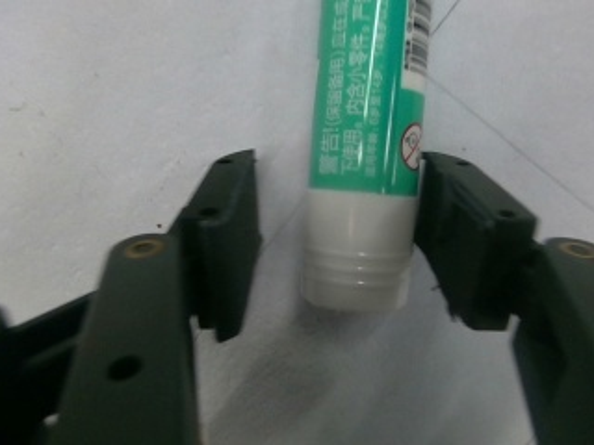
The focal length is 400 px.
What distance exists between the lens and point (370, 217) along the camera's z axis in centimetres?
8.3

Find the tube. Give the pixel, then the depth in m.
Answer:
[362,139], 0.082 m

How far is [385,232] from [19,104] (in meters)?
0.100

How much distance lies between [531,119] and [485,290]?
56 mm

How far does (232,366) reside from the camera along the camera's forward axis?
110 millimetres

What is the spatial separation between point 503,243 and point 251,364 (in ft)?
0.239

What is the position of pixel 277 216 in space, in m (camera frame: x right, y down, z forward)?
(-0.005, -0.002, 0.106)

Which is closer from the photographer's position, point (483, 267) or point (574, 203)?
point (483, 267)

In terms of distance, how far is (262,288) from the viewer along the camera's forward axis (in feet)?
0.355

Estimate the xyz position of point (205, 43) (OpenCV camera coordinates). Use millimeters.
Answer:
(-23, -46, 103)

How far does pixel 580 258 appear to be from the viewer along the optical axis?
6.4 centimetres

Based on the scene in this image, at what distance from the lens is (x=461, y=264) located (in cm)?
7.5

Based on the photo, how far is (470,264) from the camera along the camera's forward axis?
0.236ft

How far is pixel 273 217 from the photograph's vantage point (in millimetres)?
106

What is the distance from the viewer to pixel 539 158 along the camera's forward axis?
102 millimetres

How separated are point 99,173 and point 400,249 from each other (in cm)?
8.0

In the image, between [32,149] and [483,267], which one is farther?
[32,149]
